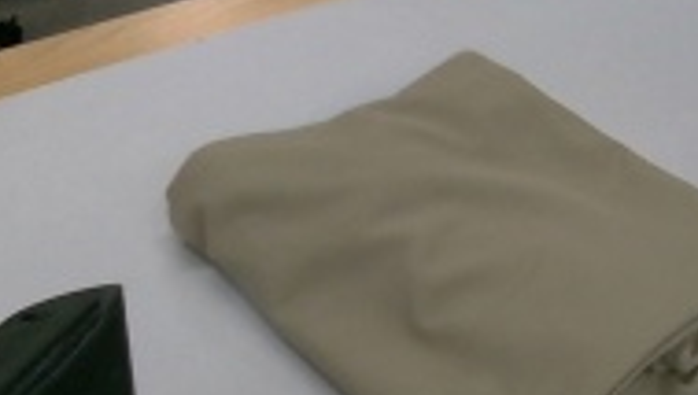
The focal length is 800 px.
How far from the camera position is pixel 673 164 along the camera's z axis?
344 millimetres

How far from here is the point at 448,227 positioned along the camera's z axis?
0.268m

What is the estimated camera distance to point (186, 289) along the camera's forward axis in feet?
0.964

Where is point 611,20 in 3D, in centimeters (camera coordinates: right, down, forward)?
(15.0, -10.1, 45.7)

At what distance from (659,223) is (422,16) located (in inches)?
9.04

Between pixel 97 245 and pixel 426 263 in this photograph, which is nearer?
pixel 426 263

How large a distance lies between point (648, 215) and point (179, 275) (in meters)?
0.172

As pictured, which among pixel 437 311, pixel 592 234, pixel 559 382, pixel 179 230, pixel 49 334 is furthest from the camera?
pixel 179 230

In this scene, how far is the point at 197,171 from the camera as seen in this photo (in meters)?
0.300

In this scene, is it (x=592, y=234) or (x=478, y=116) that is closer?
(x=592, y=234)

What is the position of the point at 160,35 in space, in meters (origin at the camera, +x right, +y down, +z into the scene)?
(-0.112, -0.097, 0.499)

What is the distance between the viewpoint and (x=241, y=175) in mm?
293

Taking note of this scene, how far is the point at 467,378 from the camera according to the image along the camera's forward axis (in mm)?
229

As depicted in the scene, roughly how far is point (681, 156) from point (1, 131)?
309mm

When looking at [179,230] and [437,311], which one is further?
[179,230]

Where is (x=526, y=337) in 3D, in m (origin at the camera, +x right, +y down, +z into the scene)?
(0.052, 0.041, 0.230)

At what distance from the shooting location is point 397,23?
0.458 metres

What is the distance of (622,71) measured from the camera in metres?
0.409

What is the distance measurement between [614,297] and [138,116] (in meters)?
0.243

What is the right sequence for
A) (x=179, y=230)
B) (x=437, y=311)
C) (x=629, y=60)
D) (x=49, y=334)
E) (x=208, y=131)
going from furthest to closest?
(x=629, y=60)
(x=208, y=131)
(x=179, y=230)
(x=437, y=311)
(x=49, y=334)

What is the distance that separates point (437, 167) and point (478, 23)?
192 mm

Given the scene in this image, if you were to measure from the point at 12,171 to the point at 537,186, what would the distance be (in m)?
0.224

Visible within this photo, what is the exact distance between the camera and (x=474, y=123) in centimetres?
31.3
